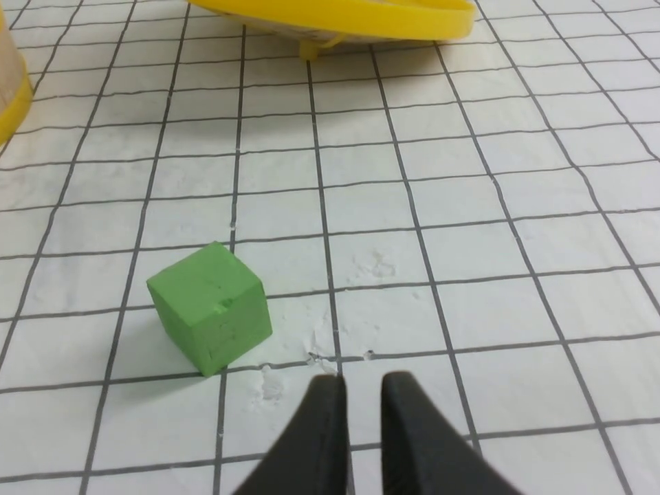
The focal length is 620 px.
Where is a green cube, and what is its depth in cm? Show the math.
Position in the image: (208, 291)
Edge pixels: (182, 260), (244, 353)
Size in the image = √((244 - 182)² + (353 - 260)²) = 112 px
Actual size ≈ 4.8 cm
Depth = focal length × actual size / size in the image = 620 × 4.8 / 112 = 26.6 cm
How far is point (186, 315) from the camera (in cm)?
24.0
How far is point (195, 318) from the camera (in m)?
0.24
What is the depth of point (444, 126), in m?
0.40
